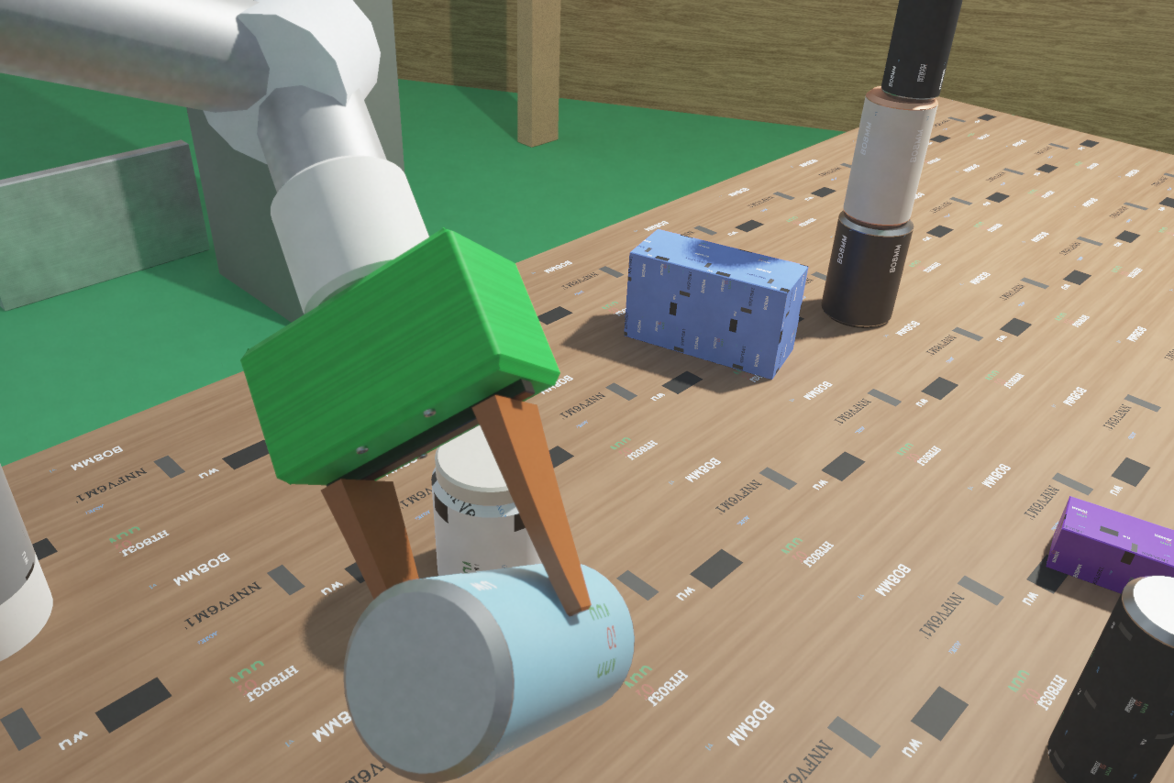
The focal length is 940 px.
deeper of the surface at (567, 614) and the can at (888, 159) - The can at (888, 159).
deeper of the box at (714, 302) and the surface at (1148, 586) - The box at (714, 302).
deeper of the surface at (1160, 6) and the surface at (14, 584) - The surface at (1160, 6).
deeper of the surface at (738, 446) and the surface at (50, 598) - The surface at (738, 446).
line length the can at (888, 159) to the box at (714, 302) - 21.3 centimeters.
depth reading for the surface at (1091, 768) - 51.9 centimeters.
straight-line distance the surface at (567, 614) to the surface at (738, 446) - 46.9 centimeters.
